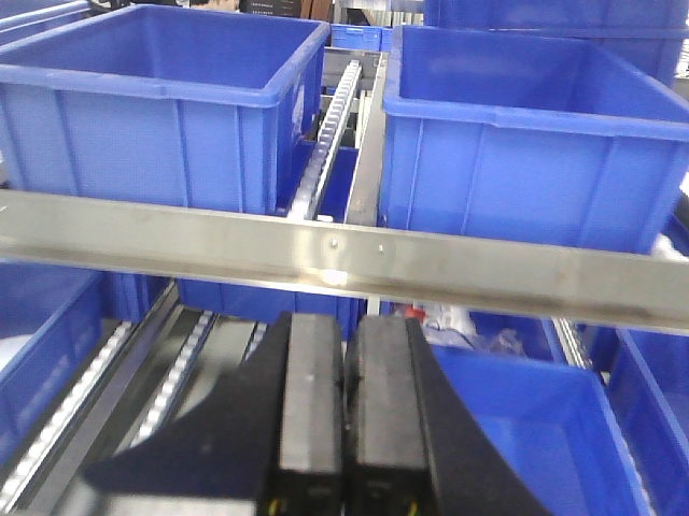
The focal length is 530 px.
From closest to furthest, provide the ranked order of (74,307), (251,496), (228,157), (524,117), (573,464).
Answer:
(251,496), (524,117), (228,157), (573,464), (74,307)

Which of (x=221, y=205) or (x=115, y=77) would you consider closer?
(x=115, y=77)

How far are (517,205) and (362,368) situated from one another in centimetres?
54.1

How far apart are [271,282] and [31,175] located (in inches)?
12.16

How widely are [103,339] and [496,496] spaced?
4.166ft

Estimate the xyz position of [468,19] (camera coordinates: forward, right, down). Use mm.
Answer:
(970, 245, -388)

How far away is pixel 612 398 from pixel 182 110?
0.89m

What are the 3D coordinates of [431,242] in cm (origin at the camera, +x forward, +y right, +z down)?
(58.5, 10.8, 0.9)

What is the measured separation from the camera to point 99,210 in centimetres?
60.3

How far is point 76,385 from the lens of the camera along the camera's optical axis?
1.07 m

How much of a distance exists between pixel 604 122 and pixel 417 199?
206 millimetres

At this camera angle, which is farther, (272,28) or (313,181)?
(272,28)

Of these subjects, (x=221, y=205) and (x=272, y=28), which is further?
(x=272, y=28)

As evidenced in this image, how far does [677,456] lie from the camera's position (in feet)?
2.63

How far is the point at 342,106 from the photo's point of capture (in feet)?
3.62

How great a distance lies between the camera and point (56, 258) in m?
0.62

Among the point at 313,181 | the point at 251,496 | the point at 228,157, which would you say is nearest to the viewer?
the point at 251,496

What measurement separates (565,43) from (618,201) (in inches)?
18.10

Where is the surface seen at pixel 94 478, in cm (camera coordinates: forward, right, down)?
(6.3, -2.8, 2.9)

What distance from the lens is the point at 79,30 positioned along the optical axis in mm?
753

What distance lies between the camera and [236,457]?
7.1cm

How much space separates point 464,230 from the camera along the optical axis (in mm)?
640

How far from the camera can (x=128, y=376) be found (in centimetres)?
109.4
